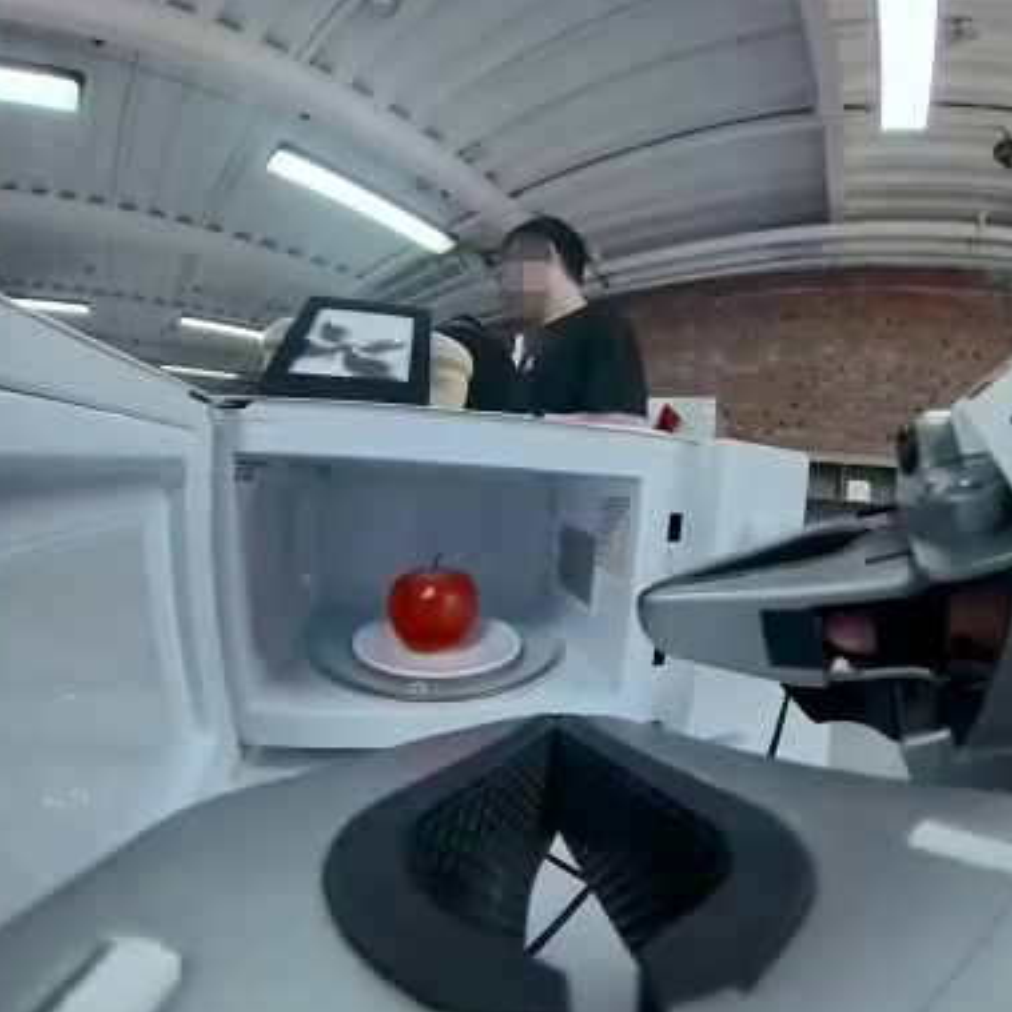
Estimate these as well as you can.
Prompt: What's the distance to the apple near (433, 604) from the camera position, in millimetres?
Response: Around 318 millimetres.

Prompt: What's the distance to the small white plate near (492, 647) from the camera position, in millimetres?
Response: Around 354 millimetres.

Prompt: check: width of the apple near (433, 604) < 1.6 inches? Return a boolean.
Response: False

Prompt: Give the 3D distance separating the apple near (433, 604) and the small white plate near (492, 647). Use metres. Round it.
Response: That's roughly 0.07 metres.

